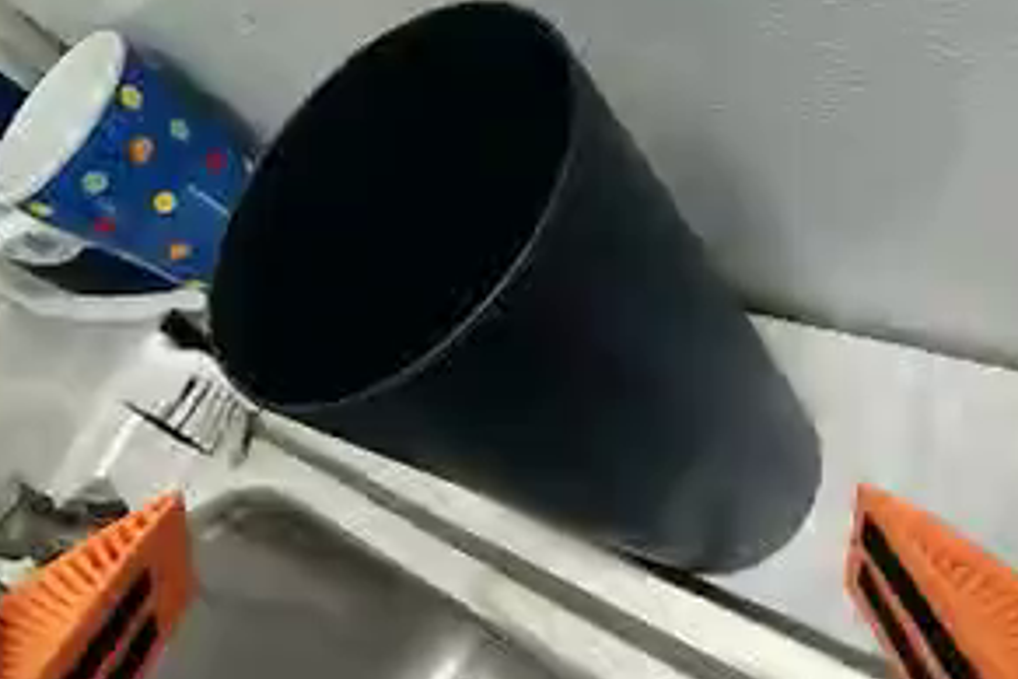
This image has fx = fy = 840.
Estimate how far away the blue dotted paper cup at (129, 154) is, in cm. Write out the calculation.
Physical span: about 8.4 cm
Opposite edges: (88, 243), (169, 68)
Span in the image = sqrt((169 - 88)^2 + (243 - 68)^2) = 193 px
Distance = focal length * physical span / span in the image = 840 * 8.4 / 193 = 36.6 cm
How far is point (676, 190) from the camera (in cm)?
24.5
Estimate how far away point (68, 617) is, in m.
0.135
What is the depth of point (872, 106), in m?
0.171
